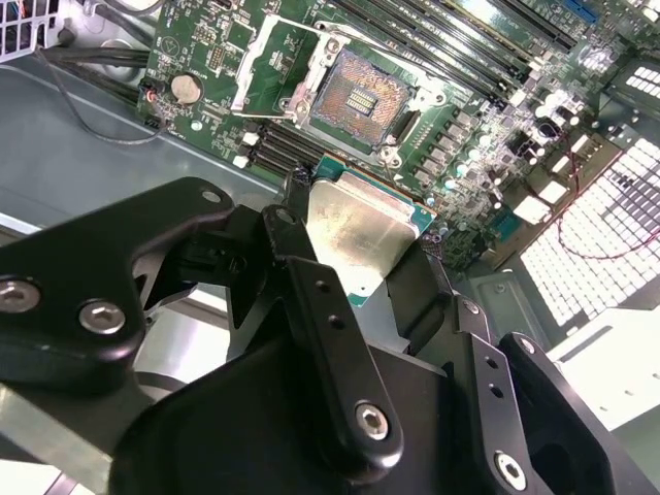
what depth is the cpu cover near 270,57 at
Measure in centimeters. About 27.5 cm.
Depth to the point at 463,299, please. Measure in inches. About 4.9 in.
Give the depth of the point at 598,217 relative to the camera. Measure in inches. About 10.5 in.
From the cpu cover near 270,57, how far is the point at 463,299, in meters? About 0.224 m.
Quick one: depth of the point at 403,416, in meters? About 0.077 m.
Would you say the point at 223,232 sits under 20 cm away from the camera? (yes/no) Yes.
